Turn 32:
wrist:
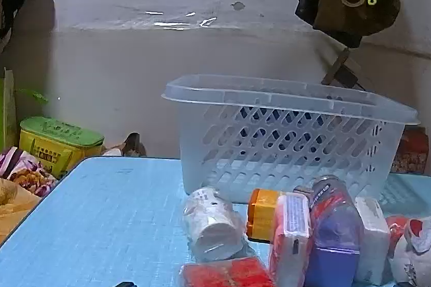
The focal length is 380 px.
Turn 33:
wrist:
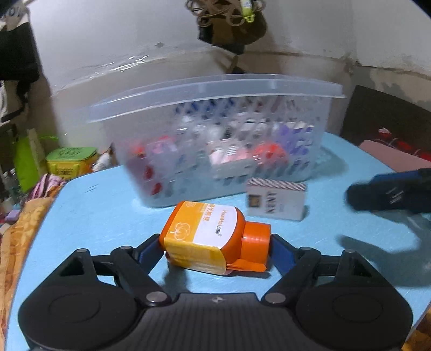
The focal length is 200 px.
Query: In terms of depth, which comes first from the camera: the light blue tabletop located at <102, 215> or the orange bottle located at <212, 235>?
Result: Closer: the orange bottle
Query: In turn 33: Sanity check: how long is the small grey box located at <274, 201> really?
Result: Maybe 0.057 m.
